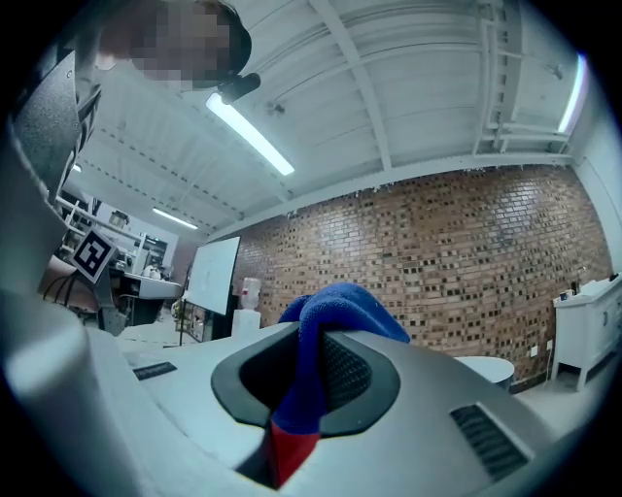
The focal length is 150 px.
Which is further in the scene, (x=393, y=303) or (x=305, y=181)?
(x=305, y=181)

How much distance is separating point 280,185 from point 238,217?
196.9 centimetres

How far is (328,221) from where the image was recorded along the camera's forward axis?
2.38 metres

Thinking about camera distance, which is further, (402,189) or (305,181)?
(305,181)

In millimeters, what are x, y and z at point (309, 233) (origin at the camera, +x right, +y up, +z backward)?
(51, 261, -2516)

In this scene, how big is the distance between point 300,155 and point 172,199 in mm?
4266

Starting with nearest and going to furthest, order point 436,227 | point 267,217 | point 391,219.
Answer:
point 436,227 < point 391,219 < point 267,217

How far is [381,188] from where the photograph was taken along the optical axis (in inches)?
81.14

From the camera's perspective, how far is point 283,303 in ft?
7.53

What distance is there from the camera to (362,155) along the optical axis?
219.3 centimetres

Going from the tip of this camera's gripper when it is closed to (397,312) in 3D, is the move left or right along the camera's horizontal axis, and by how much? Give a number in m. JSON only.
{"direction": "right", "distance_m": 1.032}

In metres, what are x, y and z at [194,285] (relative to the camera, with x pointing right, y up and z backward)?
(-1.987, -0.666, -2.209)

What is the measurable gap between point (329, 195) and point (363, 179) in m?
0.67

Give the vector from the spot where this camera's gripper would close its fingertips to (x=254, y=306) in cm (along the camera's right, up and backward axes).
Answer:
(-90.1, -95.1, -226.9)

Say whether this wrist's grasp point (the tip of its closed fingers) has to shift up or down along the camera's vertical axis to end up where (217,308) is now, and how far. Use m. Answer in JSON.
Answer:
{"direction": "down", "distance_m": 0.745}

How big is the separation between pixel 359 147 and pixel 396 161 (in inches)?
29.27

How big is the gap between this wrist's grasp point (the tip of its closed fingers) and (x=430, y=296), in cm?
186.0

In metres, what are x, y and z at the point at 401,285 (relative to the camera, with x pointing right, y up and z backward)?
(1.098, -0.431, -1.493)

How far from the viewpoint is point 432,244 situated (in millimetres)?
1436

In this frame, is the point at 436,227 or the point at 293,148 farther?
the point at 293,148

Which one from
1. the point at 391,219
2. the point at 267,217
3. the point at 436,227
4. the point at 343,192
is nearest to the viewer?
the point at 436,227

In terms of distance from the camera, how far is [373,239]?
73.60 inches

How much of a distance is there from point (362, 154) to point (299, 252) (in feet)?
6.63

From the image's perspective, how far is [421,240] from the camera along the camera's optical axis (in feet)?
5.01

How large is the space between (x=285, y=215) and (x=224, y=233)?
2.70m

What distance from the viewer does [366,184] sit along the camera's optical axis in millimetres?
2225

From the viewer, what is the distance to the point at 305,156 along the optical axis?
234.0 centimetres
